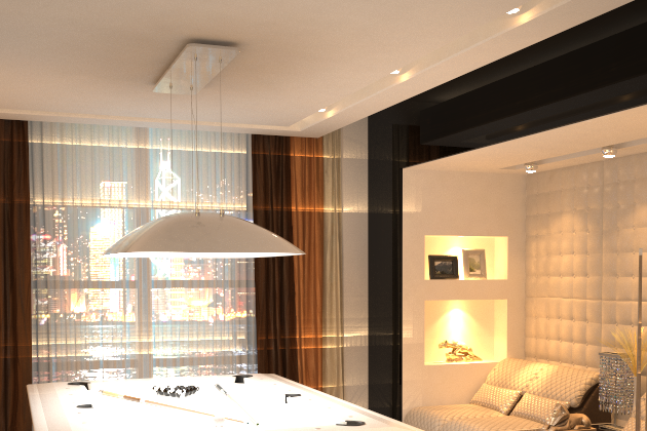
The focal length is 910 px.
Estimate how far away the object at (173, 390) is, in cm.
554.4
